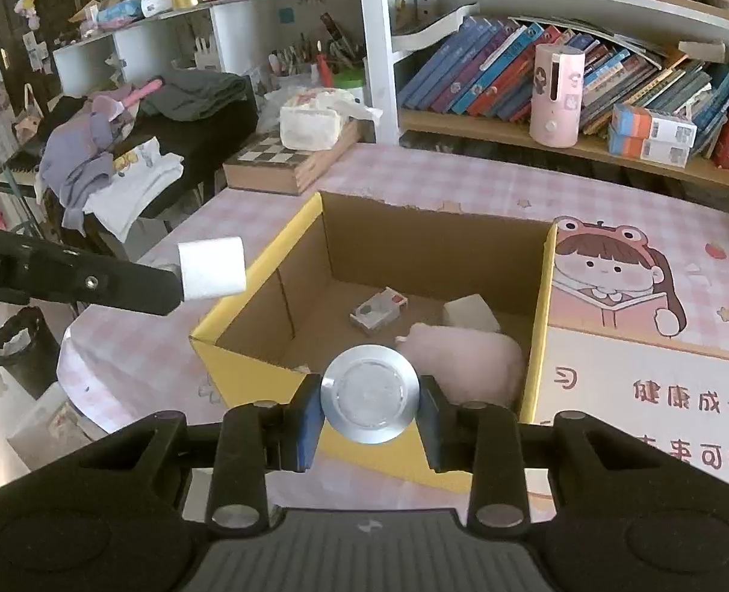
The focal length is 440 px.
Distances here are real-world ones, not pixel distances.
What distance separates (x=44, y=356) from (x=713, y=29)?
1992mm

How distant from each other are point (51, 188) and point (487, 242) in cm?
90.0

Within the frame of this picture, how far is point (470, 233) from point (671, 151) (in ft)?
1.609

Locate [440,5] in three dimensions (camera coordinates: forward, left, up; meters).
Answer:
(0.826, -0.168, 0.637)

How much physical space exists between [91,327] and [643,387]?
64.1 centimetres

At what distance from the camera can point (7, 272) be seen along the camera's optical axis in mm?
111

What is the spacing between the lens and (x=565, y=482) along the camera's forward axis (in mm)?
71

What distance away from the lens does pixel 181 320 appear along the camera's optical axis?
503mm

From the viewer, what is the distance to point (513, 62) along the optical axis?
68.5cm

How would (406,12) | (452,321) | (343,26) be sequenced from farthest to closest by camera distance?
(343,26) → (406,12) → (452,321)

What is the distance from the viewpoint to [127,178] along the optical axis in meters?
0.764

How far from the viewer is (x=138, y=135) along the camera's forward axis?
0.876 m

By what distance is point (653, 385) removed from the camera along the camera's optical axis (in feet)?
1.207

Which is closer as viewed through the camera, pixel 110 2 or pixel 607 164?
pixel 607 164

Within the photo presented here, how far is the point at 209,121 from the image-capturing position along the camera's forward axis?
0.872 m

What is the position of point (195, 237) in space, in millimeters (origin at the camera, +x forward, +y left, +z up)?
(634, 252, 86)

